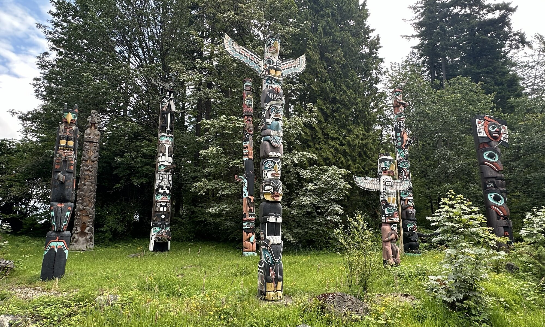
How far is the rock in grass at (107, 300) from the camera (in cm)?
407.0
